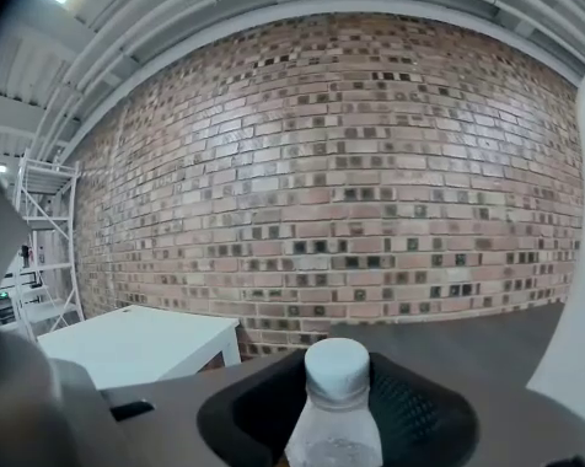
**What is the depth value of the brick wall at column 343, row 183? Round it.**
25 in

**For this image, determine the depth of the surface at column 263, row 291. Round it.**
28 in

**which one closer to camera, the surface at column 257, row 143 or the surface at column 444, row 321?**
the surface at column 444, row 321

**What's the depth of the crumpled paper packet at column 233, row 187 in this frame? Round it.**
not visible

